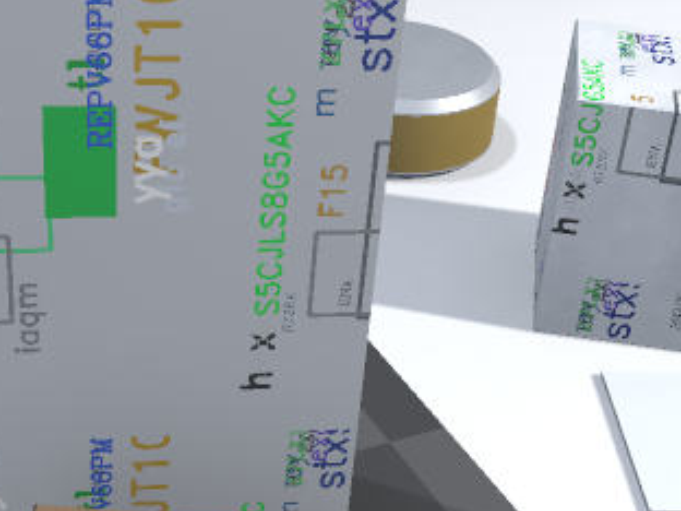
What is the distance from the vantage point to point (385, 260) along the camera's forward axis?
0.57 metres

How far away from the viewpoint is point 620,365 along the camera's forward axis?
0.53 meters

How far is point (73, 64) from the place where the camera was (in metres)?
0.32

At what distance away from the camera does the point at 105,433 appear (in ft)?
1.23
